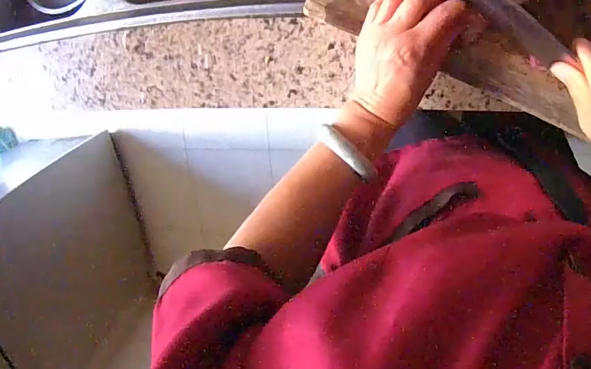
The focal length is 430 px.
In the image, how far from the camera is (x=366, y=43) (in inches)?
13.53

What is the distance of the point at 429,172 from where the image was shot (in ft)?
1.285

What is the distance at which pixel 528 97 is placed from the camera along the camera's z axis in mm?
346

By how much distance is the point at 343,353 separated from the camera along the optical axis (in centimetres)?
18.4

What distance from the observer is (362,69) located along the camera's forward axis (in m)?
0.358

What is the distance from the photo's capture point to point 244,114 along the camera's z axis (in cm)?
128.1

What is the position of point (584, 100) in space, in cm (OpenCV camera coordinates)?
(19.3, -5.7, 23.7)

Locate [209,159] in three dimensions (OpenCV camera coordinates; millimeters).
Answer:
(-297, -79, 1436)

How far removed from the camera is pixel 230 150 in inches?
55.44

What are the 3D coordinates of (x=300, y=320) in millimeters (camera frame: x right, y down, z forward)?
(-1, 71, 220)

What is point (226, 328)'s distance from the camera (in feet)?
0.764

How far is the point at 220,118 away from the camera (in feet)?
4.199
